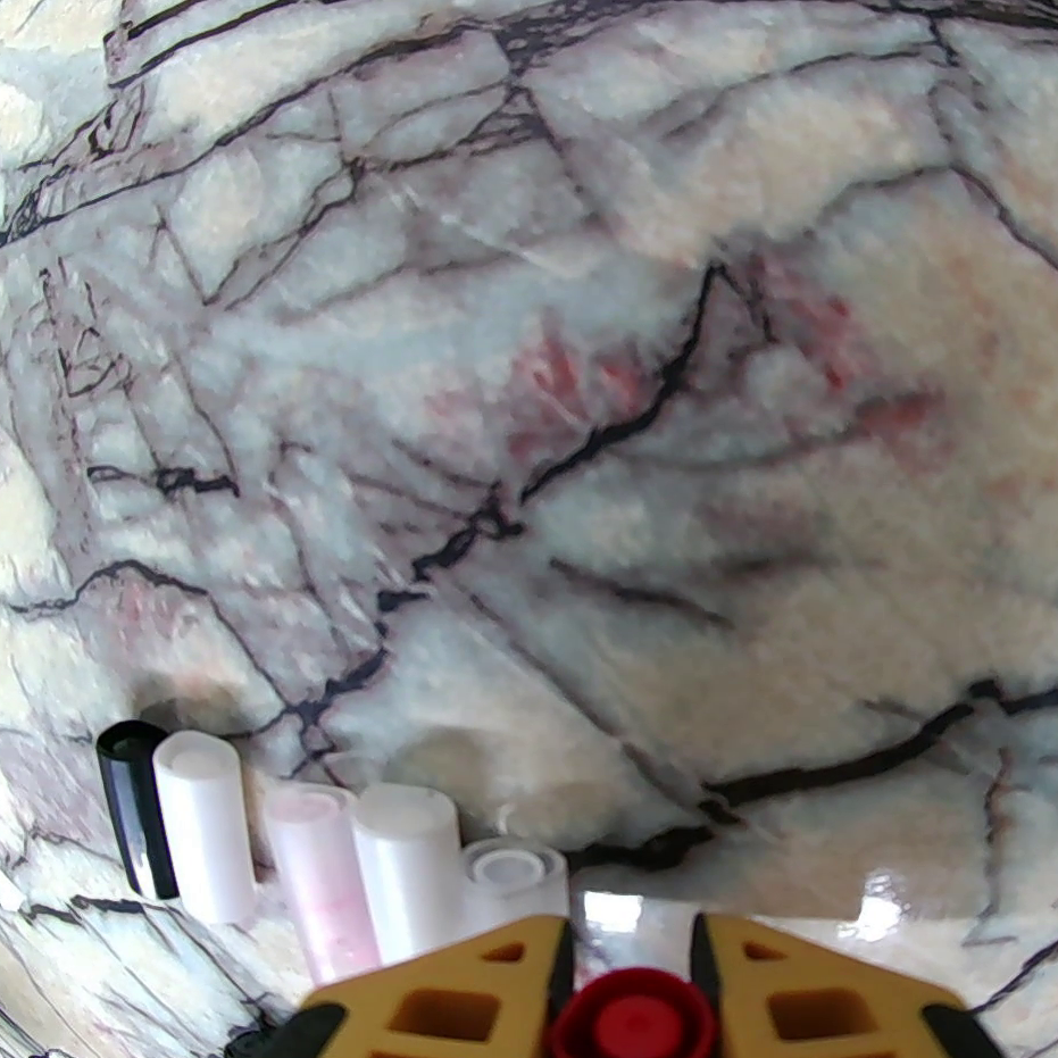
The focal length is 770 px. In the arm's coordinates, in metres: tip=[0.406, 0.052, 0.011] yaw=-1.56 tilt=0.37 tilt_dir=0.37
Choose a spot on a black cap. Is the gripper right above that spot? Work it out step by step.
Black cap: pixel (126, 747)
Where the gripper would land: (656, 889)
Offset right in the picture ≈ -0.091 m
Offset up in the picture ≈ 0.006 m
Picture right, in the arm's axes = (cos(yaw), sin(yaw)) = (cos(-1.56), sin(-1.56)) = (0.011, -1.000)
Picture up, in the arm's axes = (-sin(yaw), cos(yaw)) = (1.000, 0.011)
Move = offset right × picture right + offset up × picture up = -0.091 × (0.011, -1.000) + 0.006 × (1.000, 0.011) = (0.005, 0.091) m
Goal = tip + move = (0.406, 0.052) + (0.005, 0.091) = (0.411, 0.143) m
Length of the move = √(0.005² + 0.091²) = 0.091 m
Lined up (within 0.02 m)? 0.091 ≥ 0.02, so no
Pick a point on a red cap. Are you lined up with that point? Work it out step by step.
Red cap: pixel (642, 1025)
Where the gripper would land: (656, 889)
Offset right in the picture ≈ 0.002 m
Offset up in the picture ≈ 0.001 m
Picture right, in the arm's axes = (cos(yaw), sin(yaw)) = (cos(-1.56), sin(-1.56)) = (0.011, -1.000)
Picture up, in the arm's axes = (-sin(yaw), cos(yaw)) = (1.000, 0.011)
Move = offset right × picture right + offset up × picture up = 0.002 × (0.011, -1.000) + 0.001 × (1.000, 0.011) = (0.001, -0.002) m
Goal = tip + move = (0.406, 0.052) + (0.001, -0.002) = (0.407, 0.050) m
Length of the move = √(0.001² + (-0.002)²) = 0.002 m
Lined up (within 0.02 m)? 0.002 < 0.02, so yes
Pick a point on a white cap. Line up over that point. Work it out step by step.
White cap: pixel (197, 771)
Where the gripper would land: (656, 889)
Offset right in the picture ≈ -0.072 m
Offset up in the picture ≈ 0.007 m
Picture right, in the arm's axes = (cos(yaw), sin(yaw)) = (cos(-1.56), sin(-1.56)) = (0.011, -1.000)
Picture up, in the arm's axes = (-sin(yaw), cos(yaw)) = (1.000, 0.011)
Move = offset right × picture right + offset up × picture up = -0.072 × (0.011, -1.000) + 0.007 × (1.000, 0.011) = (0.006, 0.072) m
Goal = tip + move = (0.406, 0.052) + (0.006, 0.072) = (0.412, 0.124) m
Length of the move = √(0.006² + 0.072²) = 0.072 m
Lined up to begin with (within 0.02 m)? 0.072 ≥ 0.02, so no
